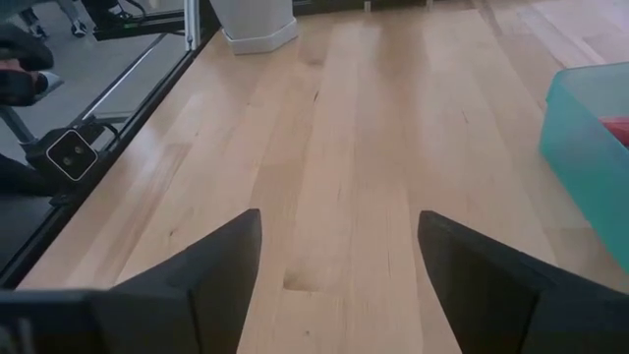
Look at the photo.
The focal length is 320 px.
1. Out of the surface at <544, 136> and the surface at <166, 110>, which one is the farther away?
the surface at <166, 110>
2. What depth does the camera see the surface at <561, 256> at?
around 21.7 centimetres
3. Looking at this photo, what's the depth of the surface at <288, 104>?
around 40.1 centimetres
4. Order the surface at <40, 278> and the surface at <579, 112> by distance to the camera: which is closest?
the surface at <579, 112>
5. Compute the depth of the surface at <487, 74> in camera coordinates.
around 38.2 centimetres
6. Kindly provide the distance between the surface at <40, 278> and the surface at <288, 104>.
around 29.8 centimetres
